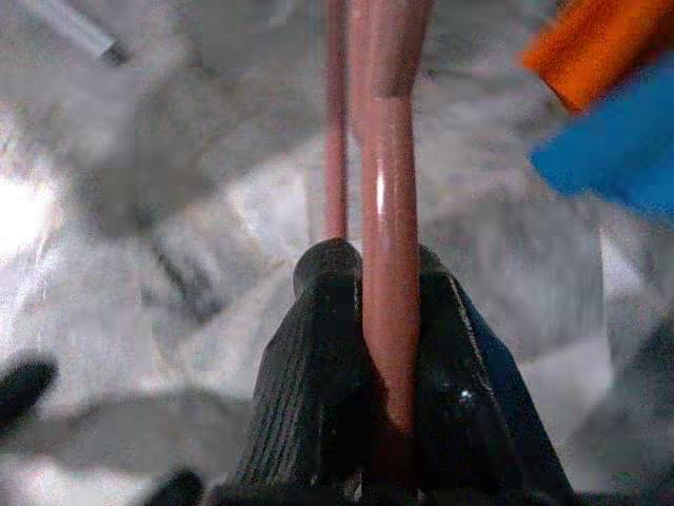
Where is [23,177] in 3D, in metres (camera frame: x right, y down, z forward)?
(-0.528, -0.121, 0.720)

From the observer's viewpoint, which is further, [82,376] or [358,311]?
[82,376]

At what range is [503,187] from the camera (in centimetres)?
88.1

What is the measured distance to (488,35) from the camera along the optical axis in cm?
103.5

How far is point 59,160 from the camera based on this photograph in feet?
2.432

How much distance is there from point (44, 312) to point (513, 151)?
0.919 meters

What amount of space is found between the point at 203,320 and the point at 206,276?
0.074 m

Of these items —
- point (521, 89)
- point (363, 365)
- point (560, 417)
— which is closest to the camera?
point (363, 365)

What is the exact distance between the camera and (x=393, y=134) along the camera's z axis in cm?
6.2

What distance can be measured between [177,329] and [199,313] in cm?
4.1

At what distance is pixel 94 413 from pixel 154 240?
0.275 metres

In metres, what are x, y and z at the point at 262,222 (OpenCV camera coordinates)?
(-0.132, -0.047, 0.764)

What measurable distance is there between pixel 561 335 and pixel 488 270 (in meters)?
0.179

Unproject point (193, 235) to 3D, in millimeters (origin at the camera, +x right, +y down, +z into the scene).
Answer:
(-247, -24, 735)

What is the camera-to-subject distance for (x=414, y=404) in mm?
60

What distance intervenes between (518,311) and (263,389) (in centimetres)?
81.4

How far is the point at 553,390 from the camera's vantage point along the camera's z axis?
76.2cm

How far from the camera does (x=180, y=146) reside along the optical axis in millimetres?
796

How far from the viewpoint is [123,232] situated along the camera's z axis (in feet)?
2.351

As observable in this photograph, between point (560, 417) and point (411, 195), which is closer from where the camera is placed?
point (411, 195)

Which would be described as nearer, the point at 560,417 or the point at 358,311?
the point at 358,311

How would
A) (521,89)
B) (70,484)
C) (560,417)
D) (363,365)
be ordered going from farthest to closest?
(521,89) → (560,417) → (70,484) → (363,365)

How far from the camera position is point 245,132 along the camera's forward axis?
831mm
